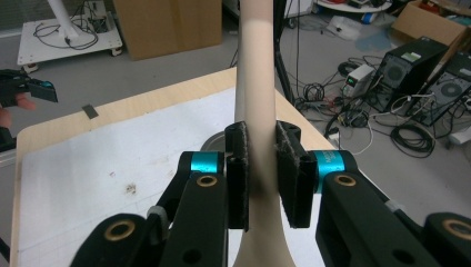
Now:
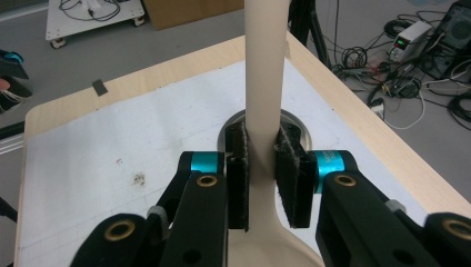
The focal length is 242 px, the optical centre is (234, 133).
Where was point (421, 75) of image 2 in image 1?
[368, 108]
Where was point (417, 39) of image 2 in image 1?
[363, 78]
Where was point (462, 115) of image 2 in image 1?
[402, 142]
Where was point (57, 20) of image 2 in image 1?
[30, 46]
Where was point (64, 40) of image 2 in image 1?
[37, 66]
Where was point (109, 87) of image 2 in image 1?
[100, 111]
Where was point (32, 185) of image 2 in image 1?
[29, 196]
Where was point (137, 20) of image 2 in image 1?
[114, 50]
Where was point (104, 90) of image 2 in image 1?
[95, 114]
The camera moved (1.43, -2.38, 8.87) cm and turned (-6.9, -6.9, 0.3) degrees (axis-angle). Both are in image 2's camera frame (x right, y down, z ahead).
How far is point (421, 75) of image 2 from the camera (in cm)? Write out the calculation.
Match in image 1: (368, 108)
Lens distortion: small
With the camera's turn undone = (368, 108) rotated by (6.9, 6.9, -0.3) degrees = (412, 74)
Parallax in x = 412 − 421 = -9 px, too small to triangulate
Estimated depth ≈ 134.2 cm
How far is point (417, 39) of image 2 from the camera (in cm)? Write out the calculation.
Match in image 1: (363, 78)
Lens distortion: small
With the camera's turn undone = (363, 78) rotated by (6.9, 6.9, -0.3) degrees = (409, 40)
Parallax in x = 409 − 417 = -8 px, too small to triangulate
Estimated depth ≈ 129.9 cm
